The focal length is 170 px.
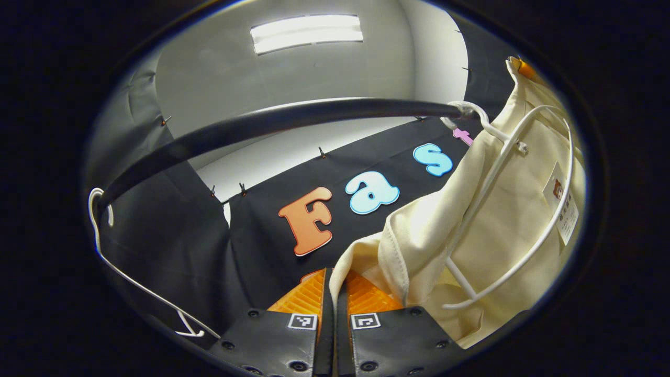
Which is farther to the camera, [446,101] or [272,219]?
[446,101]

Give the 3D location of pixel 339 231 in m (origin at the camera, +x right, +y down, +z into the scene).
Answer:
(0.018, 0.187, 0.640)

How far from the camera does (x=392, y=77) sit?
1791 millimetres

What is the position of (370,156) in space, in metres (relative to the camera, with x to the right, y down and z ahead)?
(0.181, -0.192, 0.810)

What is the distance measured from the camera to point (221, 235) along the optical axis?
0.668m

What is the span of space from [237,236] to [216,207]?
0.219m

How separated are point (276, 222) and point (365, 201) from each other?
427mm

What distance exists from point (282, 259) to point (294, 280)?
12.0 cm

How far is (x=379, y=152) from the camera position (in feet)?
2.645

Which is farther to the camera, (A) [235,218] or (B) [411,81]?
(B) [411,81]

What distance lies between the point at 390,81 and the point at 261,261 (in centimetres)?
269.5

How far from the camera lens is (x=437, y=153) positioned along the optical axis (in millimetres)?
678

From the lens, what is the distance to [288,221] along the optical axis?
72.7cm

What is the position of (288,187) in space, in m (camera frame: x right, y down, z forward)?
(-0.240, -0.016, 0.838)

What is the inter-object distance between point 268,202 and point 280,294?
51.8 cm

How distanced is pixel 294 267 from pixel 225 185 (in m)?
0.901

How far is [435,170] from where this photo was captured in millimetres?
645

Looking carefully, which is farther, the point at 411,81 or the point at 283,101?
the point at 411,81

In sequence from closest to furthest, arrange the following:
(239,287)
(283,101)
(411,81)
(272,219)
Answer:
(239,287) → (272,219) → (283,101) → (411,81)

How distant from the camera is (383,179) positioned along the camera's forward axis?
2.325 feet

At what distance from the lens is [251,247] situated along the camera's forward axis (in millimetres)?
678

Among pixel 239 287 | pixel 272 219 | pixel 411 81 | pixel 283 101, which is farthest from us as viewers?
pixel 411 81

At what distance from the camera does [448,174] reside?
611 mm
